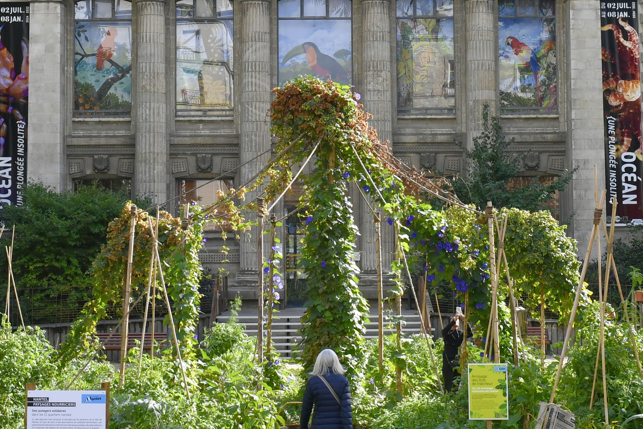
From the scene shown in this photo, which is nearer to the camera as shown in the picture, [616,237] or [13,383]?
[13,383]

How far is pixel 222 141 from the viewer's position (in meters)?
37.8

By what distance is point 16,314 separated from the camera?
33.9 metres

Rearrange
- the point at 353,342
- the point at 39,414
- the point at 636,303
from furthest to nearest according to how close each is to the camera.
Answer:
the point at 636,303
the point at 353,342
the point at 39,414

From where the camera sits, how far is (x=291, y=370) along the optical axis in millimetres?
19628

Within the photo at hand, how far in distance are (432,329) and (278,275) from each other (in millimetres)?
11059

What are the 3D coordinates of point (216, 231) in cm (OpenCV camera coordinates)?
(-316, 50, 3680)

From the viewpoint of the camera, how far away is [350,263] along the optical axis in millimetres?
17797

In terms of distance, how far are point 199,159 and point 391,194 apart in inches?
799

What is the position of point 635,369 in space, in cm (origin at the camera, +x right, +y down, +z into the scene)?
(330, 162, 1304)

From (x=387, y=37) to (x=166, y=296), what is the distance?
23365 millimetres

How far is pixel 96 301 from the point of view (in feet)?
54.0

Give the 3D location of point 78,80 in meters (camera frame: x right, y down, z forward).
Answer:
(-7.59, -4.20, 37.94)

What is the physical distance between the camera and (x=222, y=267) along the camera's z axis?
34085mm

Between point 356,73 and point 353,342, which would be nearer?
point 353,342

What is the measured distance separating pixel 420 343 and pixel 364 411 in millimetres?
2926

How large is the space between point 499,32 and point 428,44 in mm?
2214

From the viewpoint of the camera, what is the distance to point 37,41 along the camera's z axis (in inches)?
1458

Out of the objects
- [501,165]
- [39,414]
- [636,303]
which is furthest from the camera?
[501,165]

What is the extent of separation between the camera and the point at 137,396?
1247 centimetres

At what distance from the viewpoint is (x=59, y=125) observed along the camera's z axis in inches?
1463

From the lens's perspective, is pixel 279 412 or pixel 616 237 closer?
pixel 279 412

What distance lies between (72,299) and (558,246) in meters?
18.8
